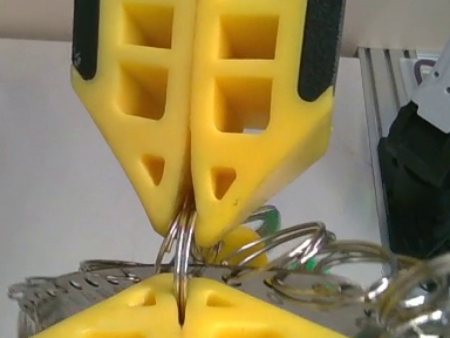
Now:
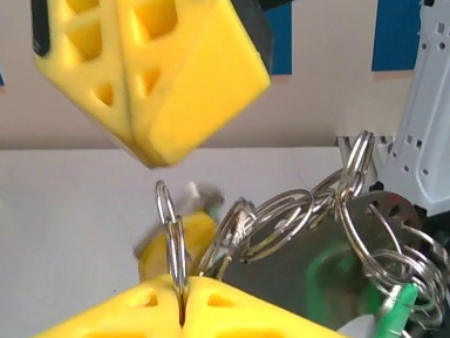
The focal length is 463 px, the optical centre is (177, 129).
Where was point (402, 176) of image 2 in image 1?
[442, 98]
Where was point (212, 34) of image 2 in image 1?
moved
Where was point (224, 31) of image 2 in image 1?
moved
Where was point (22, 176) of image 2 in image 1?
[22, 67]
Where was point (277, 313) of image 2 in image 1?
on the gripper
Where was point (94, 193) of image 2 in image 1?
hidden
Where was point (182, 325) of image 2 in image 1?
on the gripper
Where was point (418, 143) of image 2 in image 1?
out of view
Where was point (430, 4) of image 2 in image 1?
out of view
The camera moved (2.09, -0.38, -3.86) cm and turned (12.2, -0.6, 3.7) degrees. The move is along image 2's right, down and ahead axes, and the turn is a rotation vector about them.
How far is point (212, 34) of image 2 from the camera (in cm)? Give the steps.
In image 1: it moved, so can't triangulate
Depth by eye ≈ 9.8 cm
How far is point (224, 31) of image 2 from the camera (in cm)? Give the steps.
In image 1: it moved, so can't triangulate
Depth by eye ≈ 9.9 cm
